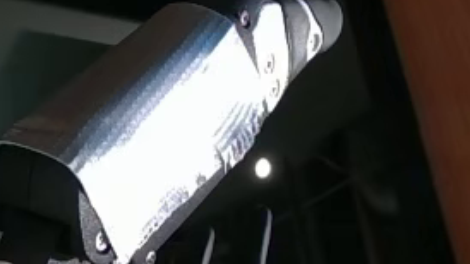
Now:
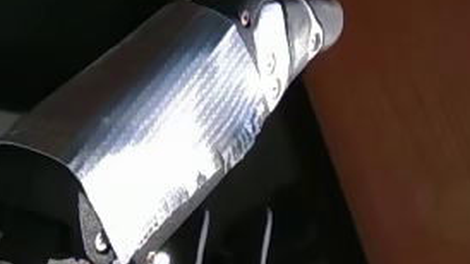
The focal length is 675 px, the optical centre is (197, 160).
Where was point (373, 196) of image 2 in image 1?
[431, 85]
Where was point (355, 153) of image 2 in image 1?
[418, 43]
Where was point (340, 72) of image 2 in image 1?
out of view
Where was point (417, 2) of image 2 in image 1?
out of view
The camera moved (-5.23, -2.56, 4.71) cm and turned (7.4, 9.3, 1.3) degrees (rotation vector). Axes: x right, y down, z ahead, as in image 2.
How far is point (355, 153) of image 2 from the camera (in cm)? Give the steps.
Match in image 1: (418, 43)
Lens distortion: small
With the camera's turn undone = (418, 43) rotated by (-7.4, -9.3, -1.3) degrees = (298, 131)
Parallax in x = 298 - 355 = -57 px
Pixels from centre = 298 - 197 = 101 px
Depth = (focal length * move right - pixels from centre * move ahead) / parallax = (675 * (-5.23) - 101 * 4.71) / (-57) = (-3530.25 - 475.71) / (-57) = -4005.96 / (-57) = 70.3 cm
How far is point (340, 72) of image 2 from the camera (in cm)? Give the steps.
Match in image 1: out of view, so can't triangulate
Estimated depth ~ 74.9 cm
